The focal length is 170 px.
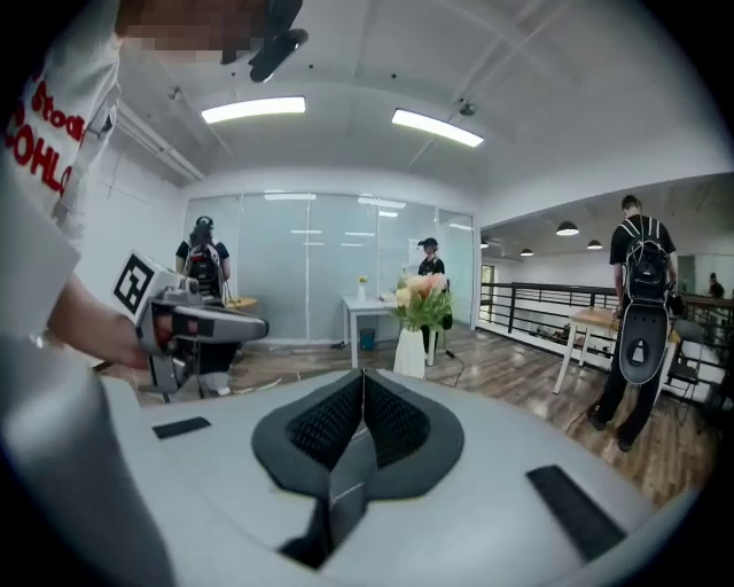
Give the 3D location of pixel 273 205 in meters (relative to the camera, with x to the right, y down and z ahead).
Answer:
(-1.436, -1.274, 2.327)

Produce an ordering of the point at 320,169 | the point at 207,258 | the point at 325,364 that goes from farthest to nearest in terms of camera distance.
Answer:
the point at 320,169 > the point at 325,364 > the point at 207,258

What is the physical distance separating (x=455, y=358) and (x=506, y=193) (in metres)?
2.927

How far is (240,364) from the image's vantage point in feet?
5.898

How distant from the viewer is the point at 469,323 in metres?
3.195

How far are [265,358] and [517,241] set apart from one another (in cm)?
555.2

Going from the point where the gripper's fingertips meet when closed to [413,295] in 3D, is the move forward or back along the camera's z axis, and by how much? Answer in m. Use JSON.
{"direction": "forward", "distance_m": 0.239}

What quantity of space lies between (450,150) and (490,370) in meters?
3.478

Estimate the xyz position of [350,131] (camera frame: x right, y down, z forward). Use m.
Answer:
(-0.275, -2.615, 2.280)

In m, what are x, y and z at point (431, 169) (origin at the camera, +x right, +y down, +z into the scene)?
(1.221, -2.252, 2.769)

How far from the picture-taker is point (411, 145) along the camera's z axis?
2533mm

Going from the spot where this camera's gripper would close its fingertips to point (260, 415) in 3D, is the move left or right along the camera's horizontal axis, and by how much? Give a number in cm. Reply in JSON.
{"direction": "left", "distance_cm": 3.0}

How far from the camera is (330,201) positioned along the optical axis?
2.496 m

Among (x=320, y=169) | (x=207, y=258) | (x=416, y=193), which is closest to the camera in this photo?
(x=207, y=258)

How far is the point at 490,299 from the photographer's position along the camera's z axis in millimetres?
3197

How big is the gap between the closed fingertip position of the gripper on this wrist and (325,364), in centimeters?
217.0

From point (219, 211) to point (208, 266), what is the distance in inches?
73.55

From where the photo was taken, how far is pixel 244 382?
1.459 m

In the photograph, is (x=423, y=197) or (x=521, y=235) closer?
(x=423, y=197)

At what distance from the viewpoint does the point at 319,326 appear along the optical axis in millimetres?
2585

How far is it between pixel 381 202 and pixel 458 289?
2.125 metres

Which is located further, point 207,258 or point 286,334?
point 286,334

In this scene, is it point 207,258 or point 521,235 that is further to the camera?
point 521,235

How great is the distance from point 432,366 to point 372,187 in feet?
9.070

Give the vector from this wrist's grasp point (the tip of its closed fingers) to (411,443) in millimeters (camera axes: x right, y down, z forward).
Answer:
(25, 12, -50)

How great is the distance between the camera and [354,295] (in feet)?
8.734

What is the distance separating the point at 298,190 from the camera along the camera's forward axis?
238.0 centimetres
